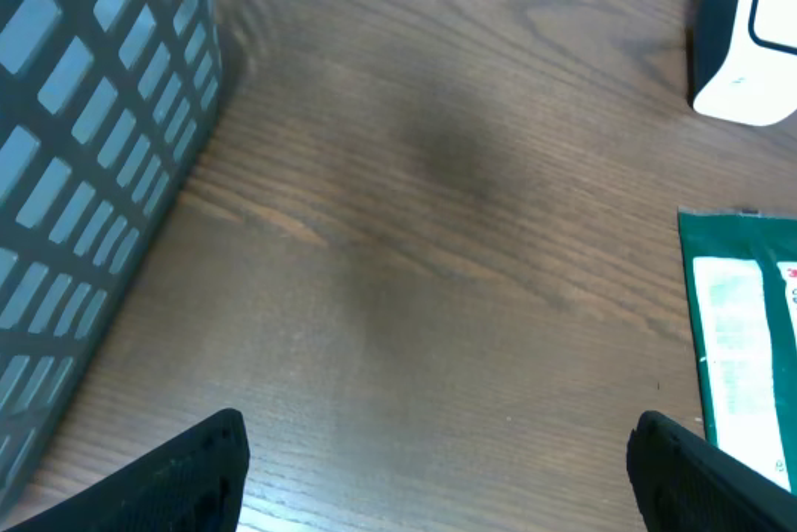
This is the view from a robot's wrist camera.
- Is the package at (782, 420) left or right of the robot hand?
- Right
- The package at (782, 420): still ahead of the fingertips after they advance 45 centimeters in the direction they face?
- No
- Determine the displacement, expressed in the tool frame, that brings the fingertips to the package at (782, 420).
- Right by 25.0 centimeters; down by 17.7 centimeters; forward by 18.9 centimeters
